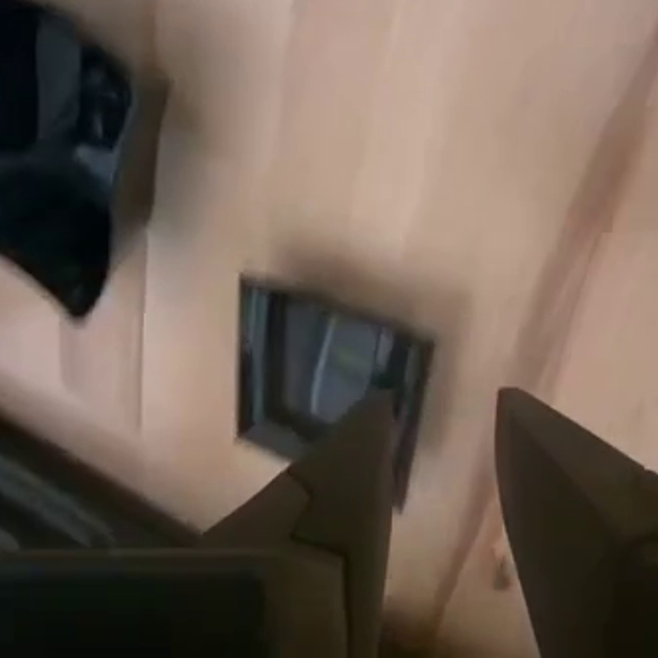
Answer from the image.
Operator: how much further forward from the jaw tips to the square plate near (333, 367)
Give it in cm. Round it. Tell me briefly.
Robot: Around 8 centimetres to go.
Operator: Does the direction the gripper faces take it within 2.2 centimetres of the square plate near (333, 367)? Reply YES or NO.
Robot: NO
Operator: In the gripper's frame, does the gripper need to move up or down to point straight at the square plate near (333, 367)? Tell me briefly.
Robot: Go down.
